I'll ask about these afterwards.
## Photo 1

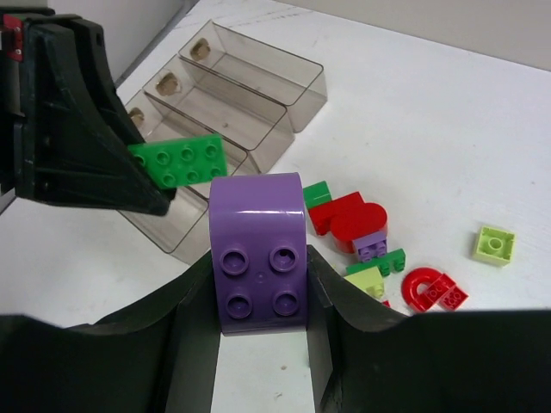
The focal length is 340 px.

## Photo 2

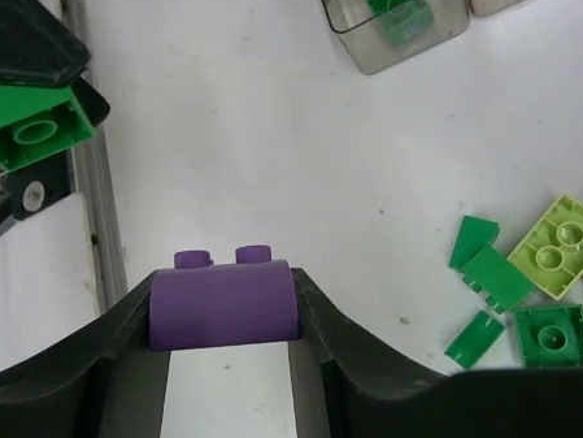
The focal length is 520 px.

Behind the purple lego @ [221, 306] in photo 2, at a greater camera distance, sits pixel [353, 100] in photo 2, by 252 mm.
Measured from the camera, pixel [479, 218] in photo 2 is 313 mm away.
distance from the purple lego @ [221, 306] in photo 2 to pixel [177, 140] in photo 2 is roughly 334 mm
